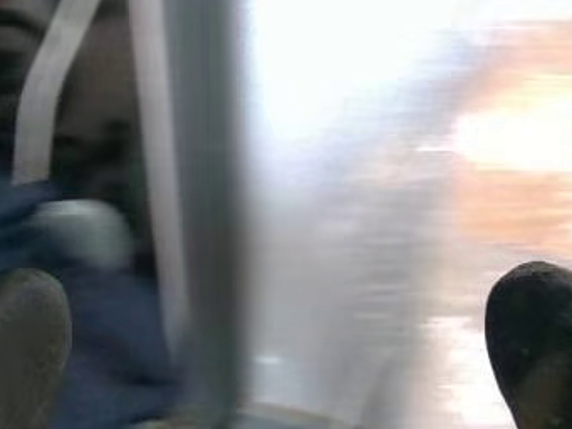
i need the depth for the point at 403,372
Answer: 27.1 cm
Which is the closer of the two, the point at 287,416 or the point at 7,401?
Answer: The point at 7,401
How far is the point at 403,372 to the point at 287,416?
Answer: 79.8 cm
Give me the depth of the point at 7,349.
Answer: 7.5 cm
